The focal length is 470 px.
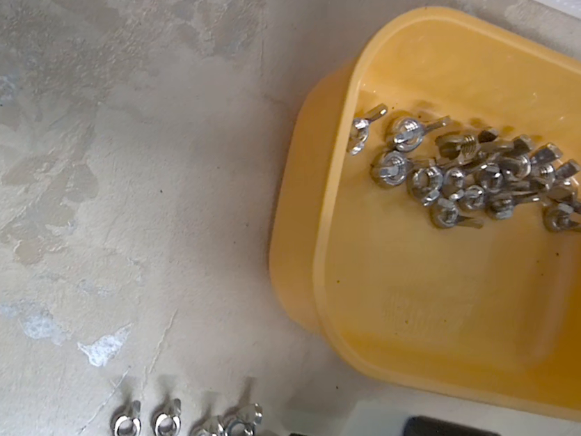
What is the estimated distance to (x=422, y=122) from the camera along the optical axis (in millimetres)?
332

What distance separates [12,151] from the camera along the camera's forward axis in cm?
21.0

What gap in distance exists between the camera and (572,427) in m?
0.402

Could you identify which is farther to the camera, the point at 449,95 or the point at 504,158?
the point at 504,158

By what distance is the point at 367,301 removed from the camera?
12.20 inches

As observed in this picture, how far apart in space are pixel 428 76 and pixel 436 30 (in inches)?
1.88

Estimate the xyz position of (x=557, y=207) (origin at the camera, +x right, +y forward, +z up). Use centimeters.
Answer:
(16.3, 37.9, 0.5)

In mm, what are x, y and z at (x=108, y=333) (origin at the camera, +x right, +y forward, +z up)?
(-96, 234, -58)

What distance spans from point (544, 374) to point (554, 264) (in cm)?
7.0

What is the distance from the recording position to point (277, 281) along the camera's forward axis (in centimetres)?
25.8

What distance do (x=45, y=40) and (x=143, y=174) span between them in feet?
0.269

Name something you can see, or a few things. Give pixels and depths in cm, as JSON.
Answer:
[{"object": "box", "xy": [451, 317], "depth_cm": 34.4}]

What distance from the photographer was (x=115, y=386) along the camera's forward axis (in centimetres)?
23.4

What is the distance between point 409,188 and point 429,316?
7.7cm

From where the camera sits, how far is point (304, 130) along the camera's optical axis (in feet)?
0.879

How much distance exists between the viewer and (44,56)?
220 millimetres

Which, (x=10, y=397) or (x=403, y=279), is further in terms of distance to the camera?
(x=403, y=279)

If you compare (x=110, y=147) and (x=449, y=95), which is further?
(x=449, y=95)
